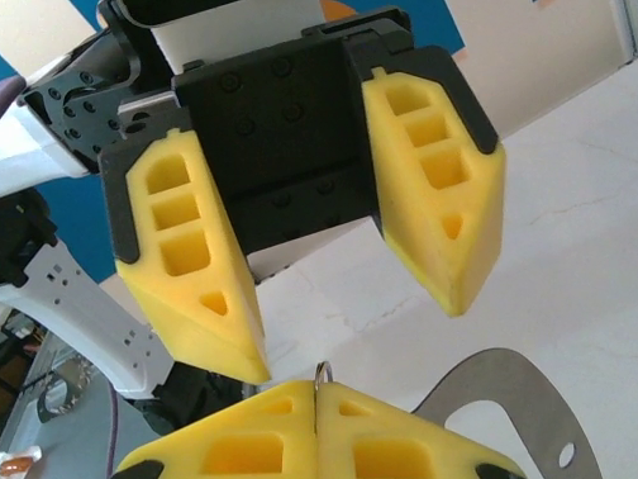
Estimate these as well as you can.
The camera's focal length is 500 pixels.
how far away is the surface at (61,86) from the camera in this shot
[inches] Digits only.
9.3

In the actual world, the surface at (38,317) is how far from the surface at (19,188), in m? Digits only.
0.174

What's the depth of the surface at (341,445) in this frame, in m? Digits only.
0.069

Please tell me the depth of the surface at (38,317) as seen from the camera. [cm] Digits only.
45.1

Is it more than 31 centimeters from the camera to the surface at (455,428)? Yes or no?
Yes

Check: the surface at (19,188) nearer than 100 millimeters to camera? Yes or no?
No

